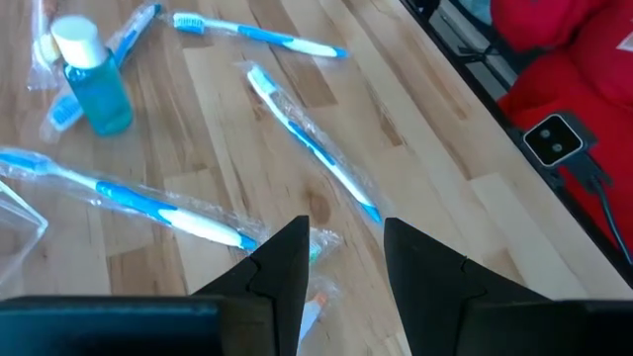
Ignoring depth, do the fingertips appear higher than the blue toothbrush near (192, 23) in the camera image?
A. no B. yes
A. no

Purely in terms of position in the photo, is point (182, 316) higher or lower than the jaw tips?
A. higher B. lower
B. lower

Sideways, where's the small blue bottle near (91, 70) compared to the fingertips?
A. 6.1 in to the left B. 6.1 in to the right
A. 6.1 in to the left

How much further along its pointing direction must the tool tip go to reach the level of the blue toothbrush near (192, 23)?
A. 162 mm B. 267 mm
B. 267 mm

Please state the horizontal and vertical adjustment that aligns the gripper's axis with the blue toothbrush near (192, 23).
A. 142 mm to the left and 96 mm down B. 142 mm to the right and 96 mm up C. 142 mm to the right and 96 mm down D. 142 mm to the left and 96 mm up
D. 142 mm to the left and 96 mm up

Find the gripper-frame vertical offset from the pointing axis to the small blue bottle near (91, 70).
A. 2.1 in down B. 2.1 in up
B. 2.1 in up

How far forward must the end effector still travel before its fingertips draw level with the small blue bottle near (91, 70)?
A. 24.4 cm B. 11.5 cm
B. 11.5 cm

